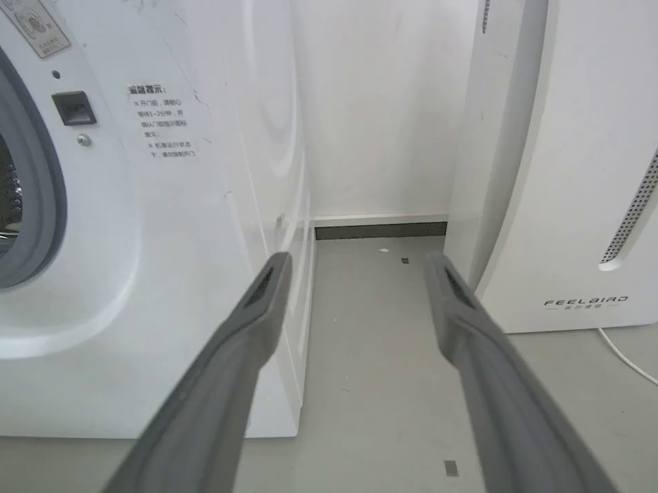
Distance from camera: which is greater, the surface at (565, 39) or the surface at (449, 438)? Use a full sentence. Between the surface at (565, 39) and the surface at (449, 438), the more distant from the lens is the surface at (449, 438).
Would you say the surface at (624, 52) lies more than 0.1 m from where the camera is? yes
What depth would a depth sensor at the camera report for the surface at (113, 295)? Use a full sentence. Relative to the camera, the surface at (113, 295) sits at a depth of 0.343 m.
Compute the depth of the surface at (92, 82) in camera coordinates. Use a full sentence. The camera sees the surface at (92, 82) at a depth of 0.227 m.
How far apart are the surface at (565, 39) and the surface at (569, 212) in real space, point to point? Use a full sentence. The surface at (565, 39) and the surface at (569, 212) sit about 0.223 m from each other.
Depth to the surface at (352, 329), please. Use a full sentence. From where the picture was taken, the surface at (352, 329) is about 0.678 m away.
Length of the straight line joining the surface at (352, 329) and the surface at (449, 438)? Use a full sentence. The segment joining the surface at (352, 329) and the surface at (449, 438) has a length of 0.259 m.
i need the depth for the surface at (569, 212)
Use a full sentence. The camera is separated from the surface at (569, 212) by 0.436 m.
